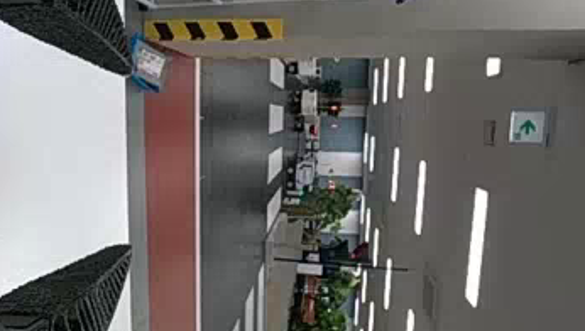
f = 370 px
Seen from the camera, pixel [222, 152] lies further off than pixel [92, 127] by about 351 centimetres.
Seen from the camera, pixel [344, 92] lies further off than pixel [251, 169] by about 728 centimetres.
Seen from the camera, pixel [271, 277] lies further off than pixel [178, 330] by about 433 centimetres.
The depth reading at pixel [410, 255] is 702 centimetres.
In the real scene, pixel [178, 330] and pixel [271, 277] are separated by 444 centimetres, point to point.
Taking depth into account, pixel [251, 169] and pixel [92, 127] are 501 centimetres apart.
